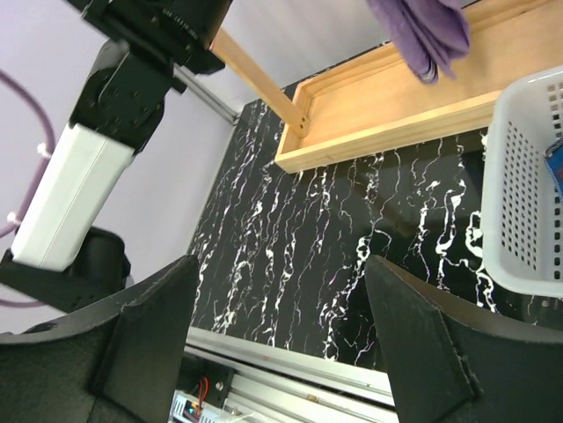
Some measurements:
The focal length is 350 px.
gripper lateral delta to the basket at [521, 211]:
right by 27.4 centimetres
